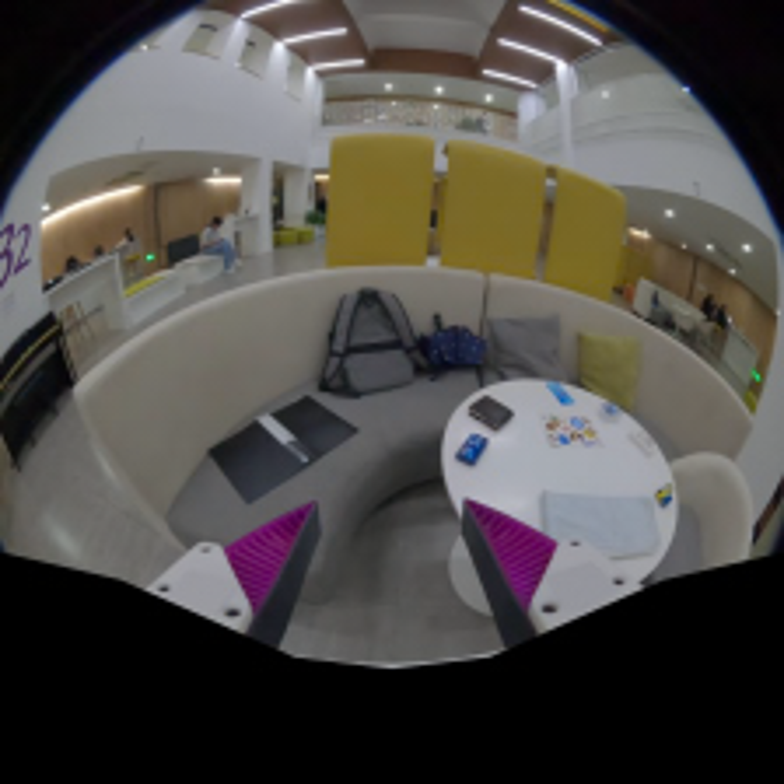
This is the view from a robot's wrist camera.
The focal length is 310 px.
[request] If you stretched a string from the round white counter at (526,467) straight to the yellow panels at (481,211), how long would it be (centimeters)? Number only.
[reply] 132
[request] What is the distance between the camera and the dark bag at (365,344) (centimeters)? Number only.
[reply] 135
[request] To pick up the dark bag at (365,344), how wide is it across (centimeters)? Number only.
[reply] 42
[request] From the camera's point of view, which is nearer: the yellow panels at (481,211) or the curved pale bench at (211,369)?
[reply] curved pale bench
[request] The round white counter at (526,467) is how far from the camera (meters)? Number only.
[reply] 0.72
